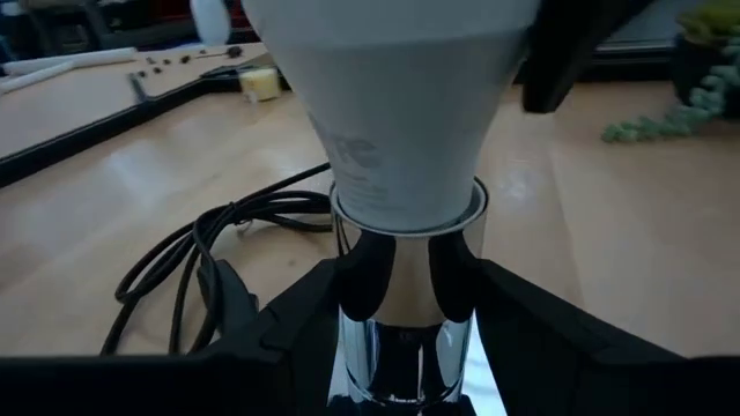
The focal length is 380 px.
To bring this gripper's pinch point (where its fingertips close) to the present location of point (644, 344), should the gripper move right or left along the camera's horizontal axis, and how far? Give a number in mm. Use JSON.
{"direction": "right", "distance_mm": 34}

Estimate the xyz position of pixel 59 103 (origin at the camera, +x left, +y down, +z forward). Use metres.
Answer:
(0.507, -0.175, 0.600)

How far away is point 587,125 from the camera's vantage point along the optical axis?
320mm

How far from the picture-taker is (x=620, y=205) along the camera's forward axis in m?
0.22

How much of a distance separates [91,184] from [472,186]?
0.36 metres

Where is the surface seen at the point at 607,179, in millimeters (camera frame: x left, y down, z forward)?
(-154, -21, 243)

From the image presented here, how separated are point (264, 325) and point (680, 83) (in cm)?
40.1

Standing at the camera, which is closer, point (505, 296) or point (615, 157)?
point (505, 296)

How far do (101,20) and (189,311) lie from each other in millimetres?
3122

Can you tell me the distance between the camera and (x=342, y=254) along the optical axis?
0.09m

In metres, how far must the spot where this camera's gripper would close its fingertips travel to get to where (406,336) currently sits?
0.02

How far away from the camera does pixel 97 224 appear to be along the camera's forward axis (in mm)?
263

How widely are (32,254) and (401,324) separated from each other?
0.27 metres

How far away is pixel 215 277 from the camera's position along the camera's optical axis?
6.95 inches

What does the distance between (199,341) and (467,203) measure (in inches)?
5.06

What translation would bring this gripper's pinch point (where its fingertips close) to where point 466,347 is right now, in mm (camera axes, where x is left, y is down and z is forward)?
(-18, 21, 2)

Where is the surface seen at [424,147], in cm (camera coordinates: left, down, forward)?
(-0.9, -1.1, 6.6)

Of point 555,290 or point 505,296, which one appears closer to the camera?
point 505,296

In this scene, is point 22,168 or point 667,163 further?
point 22,168

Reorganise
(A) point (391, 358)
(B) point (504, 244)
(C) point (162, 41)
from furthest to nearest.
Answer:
(C) point (162, 41) > (B) point (504, 244) > (A) point (391, 358)

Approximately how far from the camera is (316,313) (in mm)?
74

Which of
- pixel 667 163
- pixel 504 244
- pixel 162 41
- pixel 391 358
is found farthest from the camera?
pixel 162 41

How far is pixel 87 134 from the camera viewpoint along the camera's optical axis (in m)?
0.41

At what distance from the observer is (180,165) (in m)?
0.34

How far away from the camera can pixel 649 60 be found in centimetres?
39.7

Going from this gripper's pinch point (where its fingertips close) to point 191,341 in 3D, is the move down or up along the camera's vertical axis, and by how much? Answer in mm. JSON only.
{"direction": "down", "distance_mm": 39}

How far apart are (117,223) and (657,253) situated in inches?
12.98
